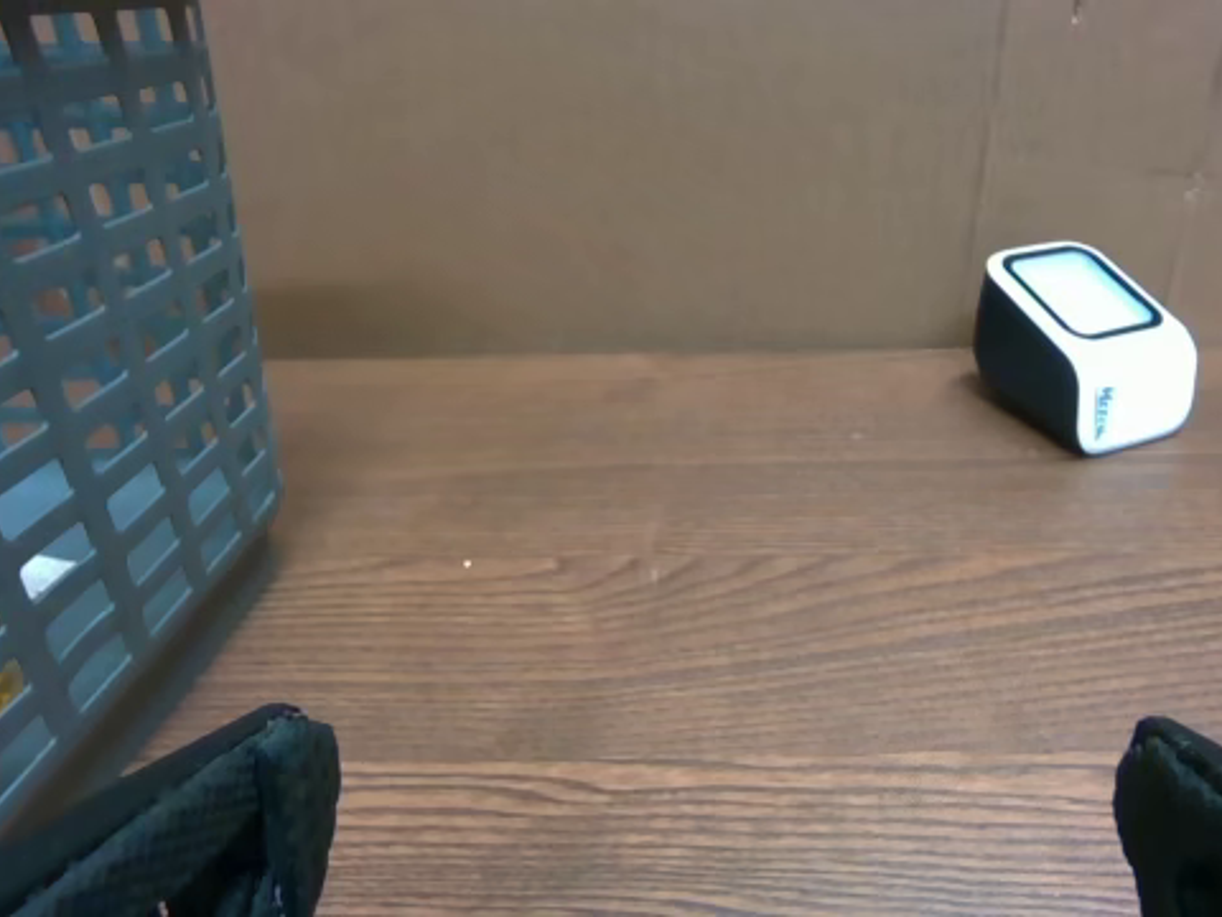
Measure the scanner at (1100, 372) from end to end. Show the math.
Actual size ≈ 14.6 cm
Opposite edges: (985, 269), (1169, 434)
Apparent size = √((1169 - 985)² + (434 - 269)²) = 247 px
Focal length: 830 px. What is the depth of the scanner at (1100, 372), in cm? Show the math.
Depth = focal length × actual size / apparent size = 830 × 14.6 / 247 = 49.1 cm
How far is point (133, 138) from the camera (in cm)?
26.4
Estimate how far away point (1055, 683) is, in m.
0.328
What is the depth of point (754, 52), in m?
0.534
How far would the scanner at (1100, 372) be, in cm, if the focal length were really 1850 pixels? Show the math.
Depth = focal length × actual size / apparent size = 1850 × 14.6 / 247 = 109.4 cm
